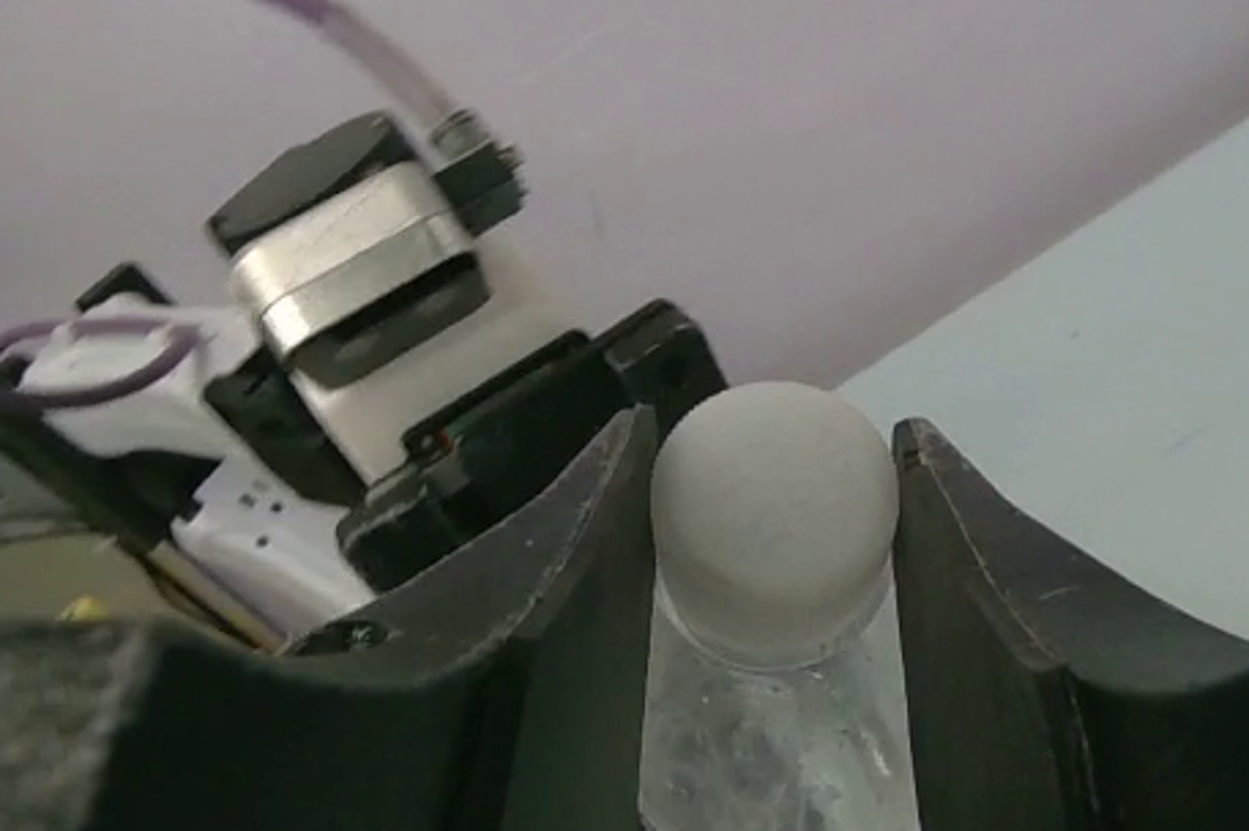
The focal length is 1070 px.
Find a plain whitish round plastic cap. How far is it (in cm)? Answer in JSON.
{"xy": [772, 509], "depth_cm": 13.0}
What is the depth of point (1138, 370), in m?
0.740
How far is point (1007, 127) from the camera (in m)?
0.897
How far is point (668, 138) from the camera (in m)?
0.801
